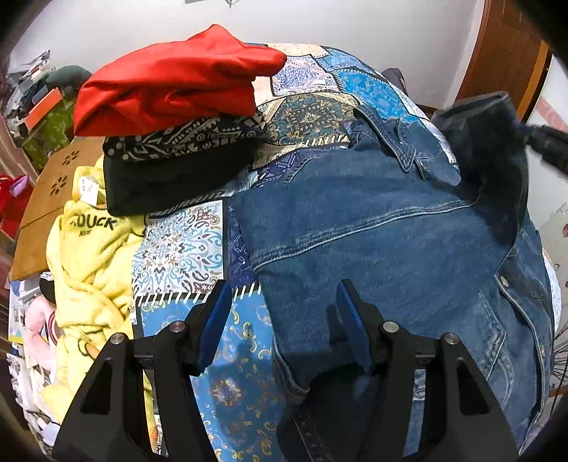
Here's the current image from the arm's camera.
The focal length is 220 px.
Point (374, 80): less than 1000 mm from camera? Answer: Yes.
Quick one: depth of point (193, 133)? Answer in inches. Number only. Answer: 8.8
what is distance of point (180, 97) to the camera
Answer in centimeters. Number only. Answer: 16.6
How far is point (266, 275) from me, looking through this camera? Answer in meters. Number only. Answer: 0.179
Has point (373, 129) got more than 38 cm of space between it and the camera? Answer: No.
